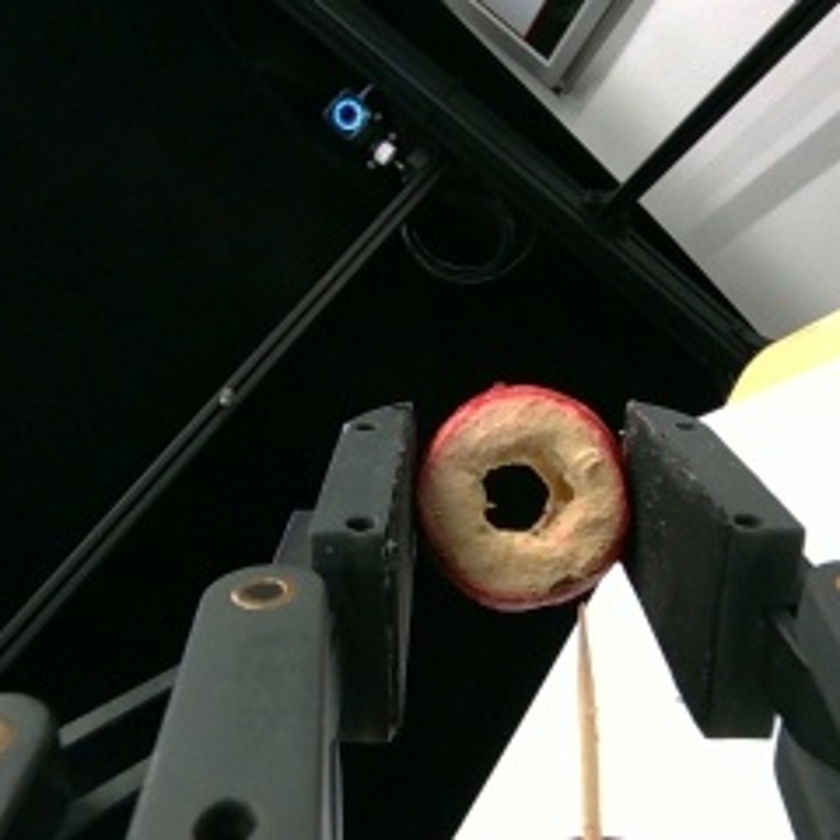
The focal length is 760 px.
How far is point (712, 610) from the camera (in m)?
0.077
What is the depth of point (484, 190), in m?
1.484
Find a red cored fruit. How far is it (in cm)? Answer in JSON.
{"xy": [523, 428], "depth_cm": 10.6}
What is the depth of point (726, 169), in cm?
159.7
